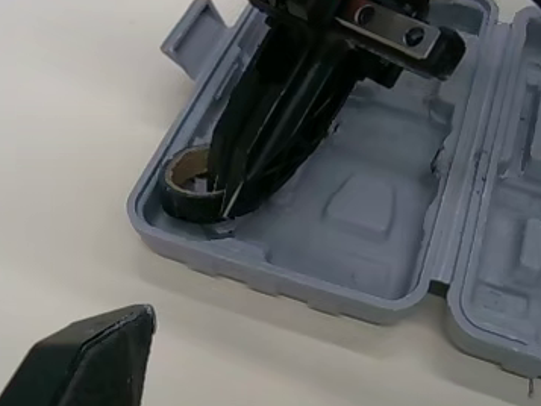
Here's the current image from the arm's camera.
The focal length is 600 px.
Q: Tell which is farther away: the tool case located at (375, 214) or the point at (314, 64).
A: The tool case located at (375, 214)
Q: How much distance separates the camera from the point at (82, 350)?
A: ~2.9 inches
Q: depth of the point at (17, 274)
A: ~9.5 inches
